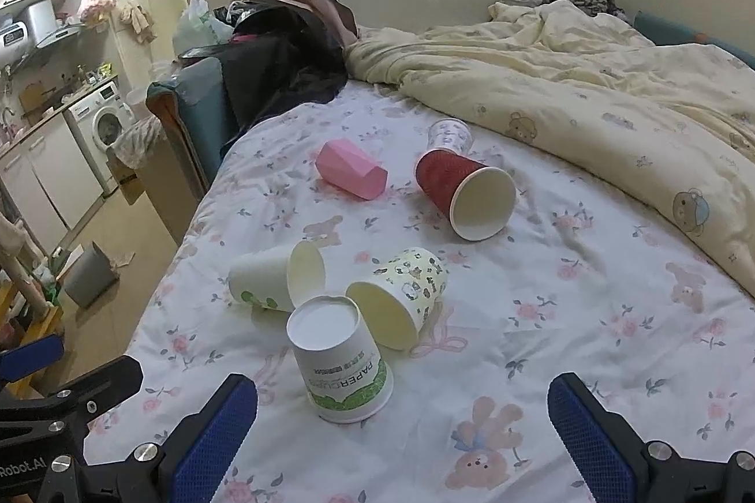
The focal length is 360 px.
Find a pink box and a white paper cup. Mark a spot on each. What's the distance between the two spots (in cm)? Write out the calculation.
Pink box: pixel (347, 166), depth: about 45.9 cm
White paper cup: pixel (344, 370), depth: about 22.8 cm
Difference across the image: about 21.2 cm
Depth difference = 45.9 - 22.8 = 23.1 cm
Total distance = sqrt(difference across the image^2 + depth difference^2) = sqrt(21.2^2 + 23.1^2) = 31.4 cm
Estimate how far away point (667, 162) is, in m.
0.33
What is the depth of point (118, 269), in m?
1.26
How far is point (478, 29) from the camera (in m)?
1.03
